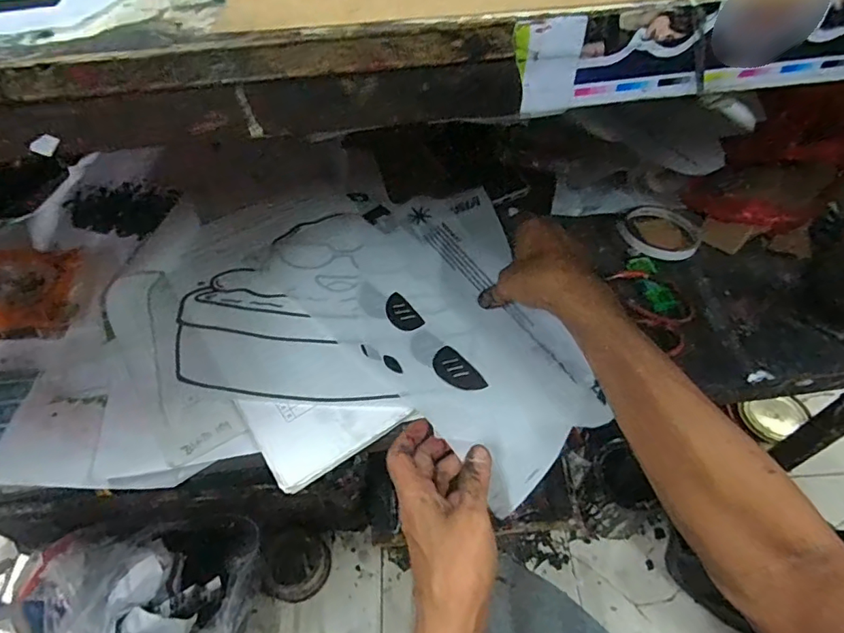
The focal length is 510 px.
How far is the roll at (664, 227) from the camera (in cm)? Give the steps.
Endpoints: (617, 222), (697, 250)
Actual span ≈ 9.5 cm
Apparent span = √((697 − 617)² + (250 − 222)²) = 85 px
Distance = focal length × actual span / apparent span = 510 × 9.5 / 85 = 57.0 cm
